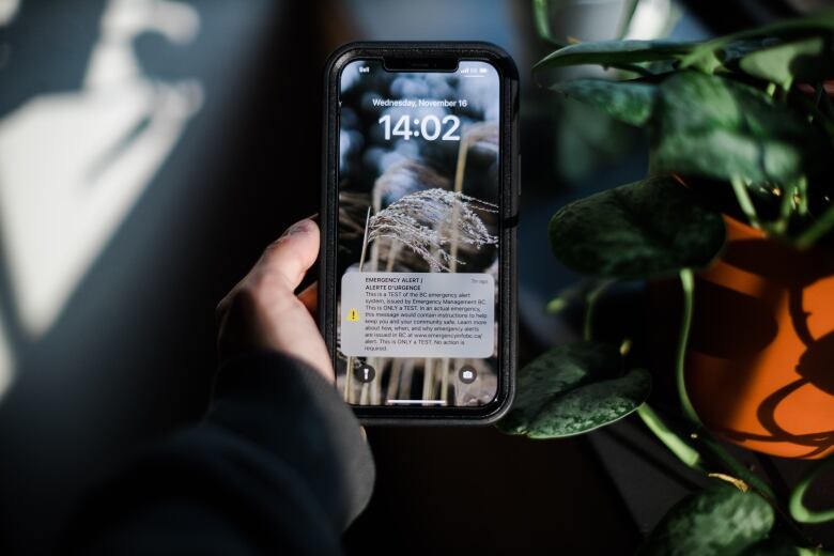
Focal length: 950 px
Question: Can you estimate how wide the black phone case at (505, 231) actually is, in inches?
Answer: Around 3.1 in across.

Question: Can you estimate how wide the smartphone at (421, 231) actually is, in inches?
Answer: Around 3.1 in across.

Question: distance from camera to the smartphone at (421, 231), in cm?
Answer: Approximately 38.4 cm.

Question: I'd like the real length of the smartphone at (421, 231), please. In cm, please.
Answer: Approximately 15.1 cm.

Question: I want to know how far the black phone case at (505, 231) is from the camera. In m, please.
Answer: Roughly 0.379 m.

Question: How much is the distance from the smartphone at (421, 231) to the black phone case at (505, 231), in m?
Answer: My estimate is 0.034 m.

